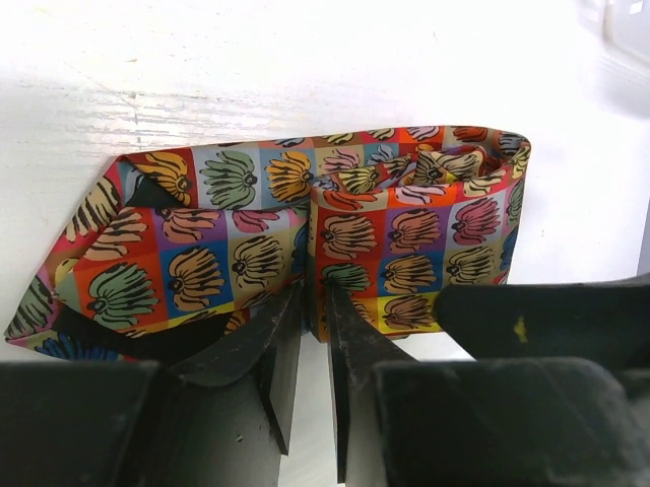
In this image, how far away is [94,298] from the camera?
0.105 metres

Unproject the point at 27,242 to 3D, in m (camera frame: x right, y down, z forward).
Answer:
(-0.076, -0.002, 0.099)

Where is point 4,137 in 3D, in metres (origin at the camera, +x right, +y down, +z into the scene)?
(-0.077, -0.026, 0.093)

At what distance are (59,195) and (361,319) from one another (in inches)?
3.34

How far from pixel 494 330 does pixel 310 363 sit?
7.5 cm

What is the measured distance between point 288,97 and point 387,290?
77 mm

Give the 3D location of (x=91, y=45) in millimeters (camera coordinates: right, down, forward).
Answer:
(-60, -52, 101)

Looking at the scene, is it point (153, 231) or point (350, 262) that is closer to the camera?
point (153, 231)

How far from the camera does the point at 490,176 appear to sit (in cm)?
13.7

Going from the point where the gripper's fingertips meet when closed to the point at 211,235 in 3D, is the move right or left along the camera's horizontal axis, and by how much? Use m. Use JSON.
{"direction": "left", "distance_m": 0.028}

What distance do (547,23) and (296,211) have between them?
8.82 inches

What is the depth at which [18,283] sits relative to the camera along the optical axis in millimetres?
100

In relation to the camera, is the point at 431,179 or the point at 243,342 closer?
the point at 243,342

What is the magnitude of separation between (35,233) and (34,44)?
46mm

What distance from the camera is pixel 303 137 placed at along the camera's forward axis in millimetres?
143

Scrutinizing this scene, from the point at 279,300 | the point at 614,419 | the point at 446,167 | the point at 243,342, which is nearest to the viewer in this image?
the point at 614,419

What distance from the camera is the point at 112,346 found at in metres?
0.110

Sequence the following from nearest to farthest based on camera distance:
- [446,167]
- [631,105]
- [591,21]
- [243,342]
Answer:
[243,342] < [446,167] < [591,21] < [631,105]

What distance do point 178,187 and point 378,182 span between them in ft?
0.233

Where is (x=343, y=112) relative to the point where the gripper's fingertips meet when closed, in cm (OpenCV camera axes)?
(1.2, -7.0, 0.6)

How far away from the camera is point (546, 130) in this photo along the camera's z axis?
0.266 meters

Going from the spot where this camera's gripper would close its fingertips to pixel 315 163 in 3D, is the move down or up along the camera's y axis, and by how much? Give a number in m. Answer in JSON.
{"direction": "up", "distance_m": 0.046}

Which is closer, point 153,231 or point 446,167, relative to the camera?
point 153,231

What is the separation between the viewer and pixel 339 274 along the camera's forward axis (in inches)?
5.47

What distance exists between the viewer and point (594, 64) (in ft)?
0.976

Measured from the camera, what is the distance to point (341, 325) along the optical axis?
0.100m

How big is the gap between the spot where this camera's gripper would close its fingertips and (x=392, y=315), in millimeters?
31
